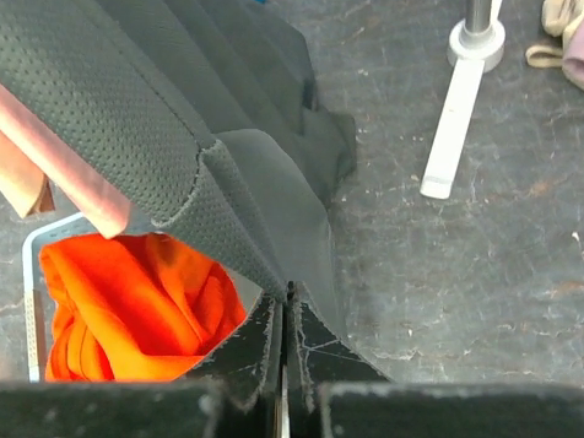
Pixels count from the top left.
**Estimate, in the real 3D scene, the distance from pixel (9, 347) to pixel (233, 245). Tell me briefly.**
Between pixel (9, 347) and pixel (233, 245), the distance is 0.576 metres.

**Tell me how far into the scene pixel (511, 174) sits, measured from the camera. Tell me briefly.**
The z-distance from the camera to pixel (511, 174) is 0.481 metres.

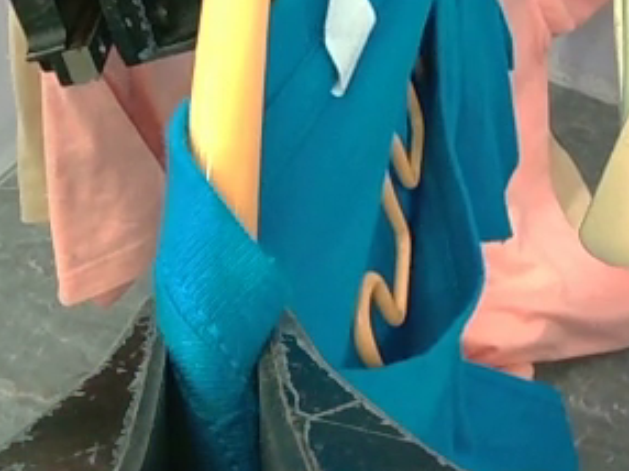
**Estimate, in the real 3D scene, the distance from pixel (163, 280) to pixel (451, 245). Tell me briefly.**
Between pixel (163, 280) and pixel (451, 245), the distance is 0.121 metres.

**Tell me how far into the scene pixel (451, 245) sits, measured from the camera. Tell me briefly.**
The z-distance from the camera to pixel (451, 245) is 0.223 metres.

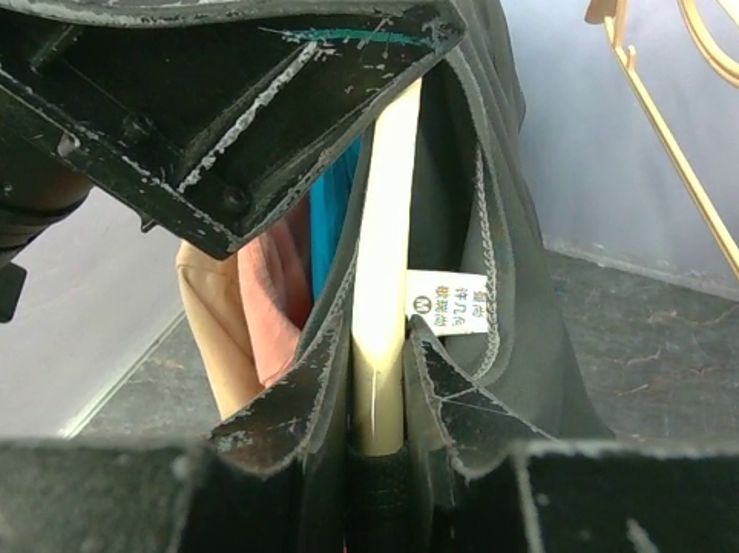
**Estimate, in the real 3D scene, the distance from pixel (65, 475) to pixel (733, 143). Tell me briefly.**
Between pixel (65, 475) and pixel (733, 143), the distance is 0.646 metres.

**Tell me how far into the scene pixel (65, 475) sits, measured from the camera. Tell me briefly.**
The z-distance from the camera to pixel (65, 475) is 0.034 metres.

